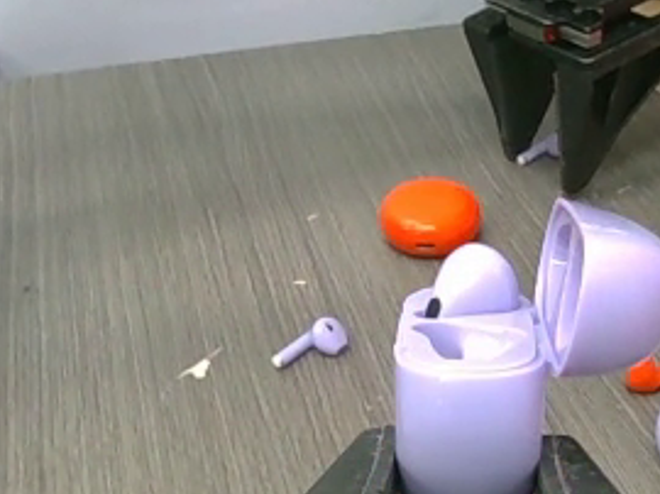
Q: For this image, determine the depth of the point at 419,324.
A: 13.2 cm
Q: Say which is more distant from the camera: the point at 416,375 or the point at 382,147.
A: the point at 382,147
Q: what is distance of the point at 343,187 to the camera
A: 52.3 cm
Q: Where along the depth axis is the point at 177,213, counting from the camera?
A: 51.4 cm
